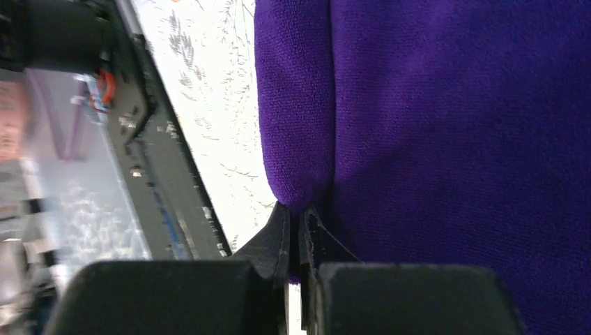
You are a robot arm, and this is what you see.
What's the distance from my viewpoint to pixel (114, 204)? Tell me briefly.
Around 35 cm.
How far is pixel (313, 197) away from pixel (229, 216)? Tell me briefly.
Roughly 11 cm in a straight line.
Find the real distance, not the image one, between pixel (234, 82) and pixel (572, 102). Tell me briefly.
Straight line: 17 cm.
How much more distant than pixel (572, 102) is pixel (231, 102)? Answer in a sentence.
Pixel (231, 102) is 11 cm farther back.
